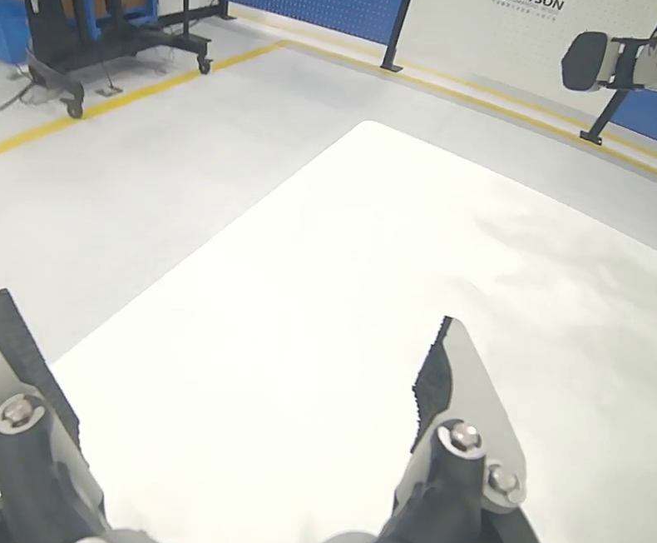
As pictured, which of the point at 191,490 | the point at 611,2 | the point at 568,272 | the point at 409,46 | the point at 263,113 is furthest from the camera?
the point at 409,46

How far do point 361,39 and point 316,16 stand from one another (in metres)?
0.400

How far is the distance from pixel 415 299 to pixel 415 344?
0.068m

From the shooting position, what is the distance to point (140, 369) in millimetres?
324

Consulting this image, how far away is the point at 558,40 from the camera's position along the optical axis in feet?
8.761

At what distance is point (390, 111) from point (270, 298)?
93.36 inches

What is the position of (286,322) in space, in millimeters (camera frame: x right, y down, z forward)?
(-44, 54, 420)

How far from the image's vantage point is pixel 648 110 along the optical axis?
2683 mm

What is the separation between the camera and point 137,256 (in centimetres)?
123.6

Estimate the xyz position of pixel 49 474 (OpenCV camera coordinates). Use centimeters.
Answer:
(-5.2, 3.9, 6.3)

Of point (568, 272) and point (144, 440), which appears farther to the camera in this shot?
point (568, 272)

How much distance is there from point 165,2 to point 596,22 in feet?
8.981

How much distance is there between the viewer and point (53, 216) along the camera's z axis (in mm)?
1261

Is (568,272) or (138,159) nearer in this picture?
(568,272)

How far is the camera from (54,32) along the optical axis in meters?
1.756

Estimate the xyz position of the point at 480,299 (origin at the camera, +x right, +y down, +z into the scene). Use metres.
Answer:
(0.185, 0.036, 0.535)

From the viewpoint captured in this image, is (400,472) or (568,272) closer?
(400,472)

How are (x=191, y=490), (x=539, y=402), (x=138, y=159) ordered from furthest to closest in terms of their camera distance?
(x=138, y=159)
(x=539, y=402)
(x=191, y=490)

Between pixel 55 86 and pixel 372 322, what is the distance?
231.1 centimetres

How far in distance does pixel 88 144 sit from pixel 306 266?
1.637m

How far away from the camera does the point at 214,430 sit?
0.308 meters

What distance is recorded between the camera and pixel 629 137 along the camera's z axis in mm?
2811

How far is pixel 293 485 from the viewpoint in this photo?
0.298 metres
